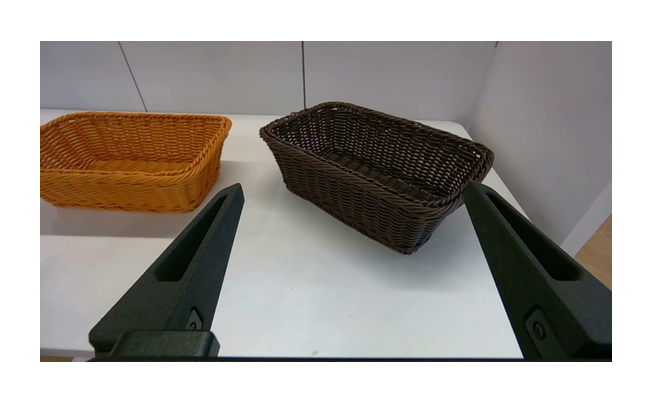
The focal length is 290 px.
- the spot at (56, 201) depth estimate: 16 in
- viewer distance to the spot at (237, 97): 26 in
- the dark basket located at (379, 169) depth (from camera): 19 in
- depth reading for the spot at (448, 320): 11 in
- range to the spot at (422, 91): 24 in
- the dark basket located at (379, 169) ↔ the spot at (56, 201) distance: 19 in
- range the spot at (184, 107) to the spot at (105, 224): 16 in
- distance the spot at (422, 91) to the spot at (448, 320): 20 in
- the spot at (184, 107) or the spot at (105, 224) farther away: the spot at (184, 107)
